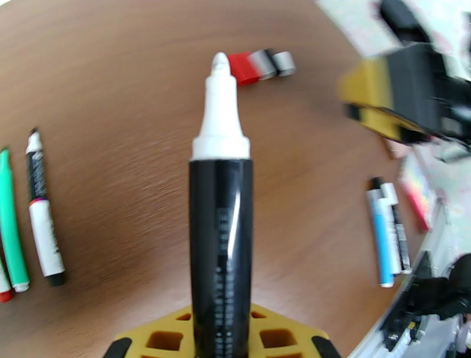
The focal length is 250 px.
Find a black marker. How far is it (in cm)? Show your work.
Pixel: (221, 174)
Endpoints: (189, 205), (252, 205)
Apparent span = 252 - 189 = 63 px
Actual span ≈ 1.4 cm
Depth = focal length * actual span / apparent span = 250 * 1.4 / 63 = 5.6 cm
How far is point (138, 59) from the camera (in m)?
0.223
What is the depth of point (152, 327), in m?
0.063
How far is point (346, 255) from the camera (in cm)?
24.6
